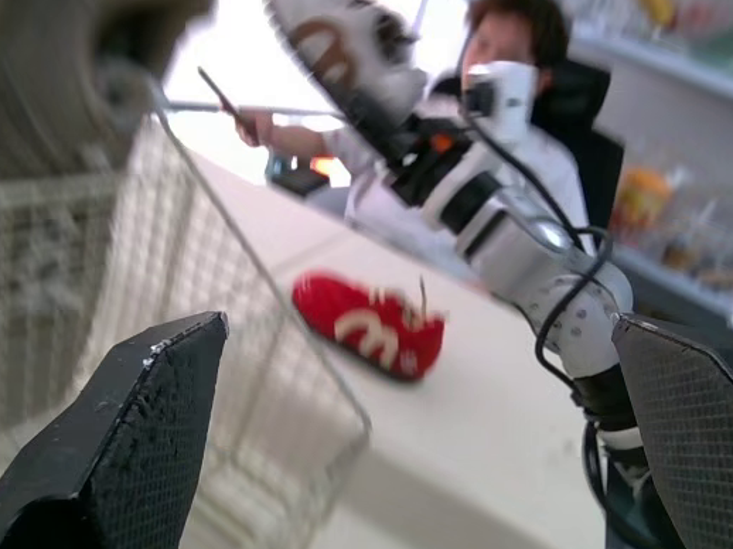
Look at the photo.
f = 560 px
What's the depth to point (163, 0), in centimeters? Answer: It's about 20.8 centimeters away.
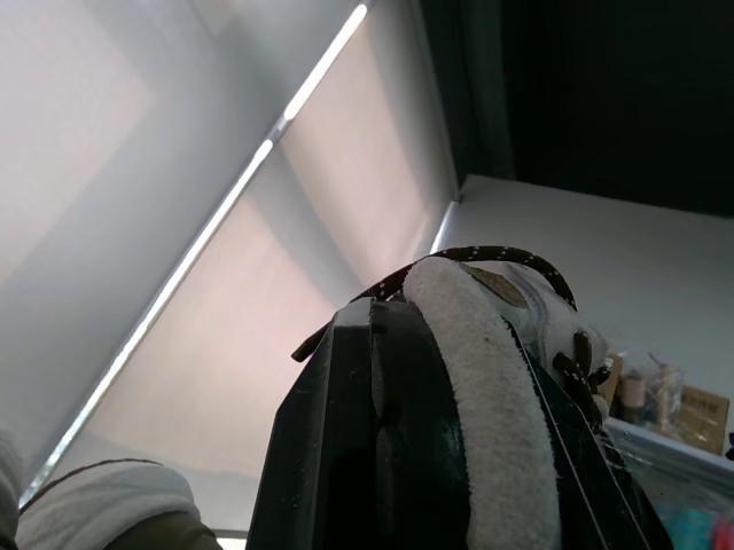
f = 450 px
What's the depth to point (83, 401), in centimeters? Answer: It's about 92.9 centimeters away.
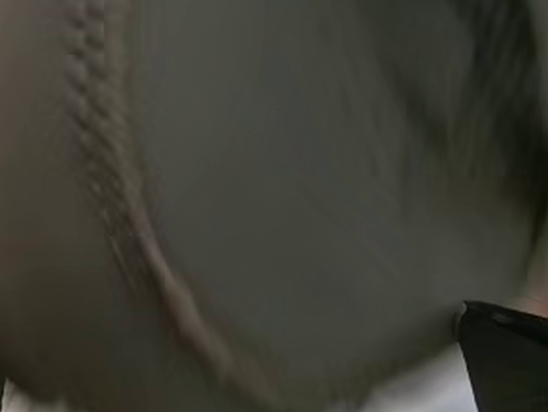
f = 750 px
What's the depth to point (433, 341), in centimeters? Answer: It's about 10.6 centimeters away.
